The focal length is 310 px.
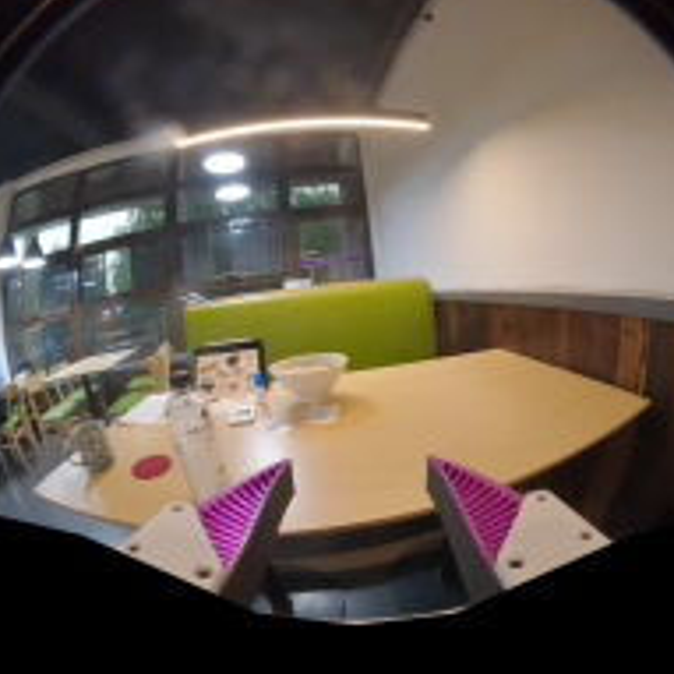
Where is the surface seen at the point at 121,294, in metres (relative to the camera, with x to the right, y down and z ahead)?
(-2.385, -0.476, 2.750)

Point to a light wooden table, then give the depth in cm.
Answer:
(421, 428), 54.7 cm

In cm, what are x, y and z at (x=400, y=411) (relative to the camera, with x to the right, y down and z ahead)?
(13.7, 16.1, 64.9)

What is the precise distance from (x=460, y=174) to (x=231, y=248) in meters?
2.338

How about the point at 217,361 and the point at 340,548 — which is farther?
the point at 217,361

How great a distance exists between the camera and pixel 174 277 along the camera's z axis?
9.437ft

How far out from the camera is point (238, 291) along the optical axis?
9.980 feet

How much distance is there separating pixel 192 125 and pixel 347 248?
2.321m

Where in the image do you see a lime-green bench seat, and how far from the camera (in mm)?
[315,319], 1468 mm

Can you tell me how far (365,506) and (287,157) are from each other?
346.0 centimetres

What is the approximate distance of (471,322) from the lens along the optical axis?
1232 mm

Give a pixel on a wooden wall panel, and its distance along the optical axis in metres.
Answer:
(615, 340), 0.518 metres

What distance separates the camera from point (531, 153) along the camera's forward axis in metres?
0.924

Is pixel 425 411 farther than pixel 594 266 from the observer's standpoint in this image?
No

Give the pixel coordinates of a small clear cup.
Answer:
[280,421]

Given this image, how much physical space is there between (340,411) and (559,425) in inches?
18.71

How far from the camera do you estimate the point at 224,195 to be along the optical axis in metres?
2.346

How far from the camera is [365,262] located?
3259 millimetres

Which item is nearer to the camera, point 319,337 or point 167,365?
point 319,337

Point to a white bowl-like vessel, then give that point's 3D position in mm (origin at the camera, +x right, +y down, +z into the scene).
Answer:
(308, 386), at (-65, 111, 690)

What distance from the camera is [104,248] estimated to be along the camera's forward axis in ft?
8.611

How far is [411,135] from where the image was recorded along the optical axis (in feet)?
6.238
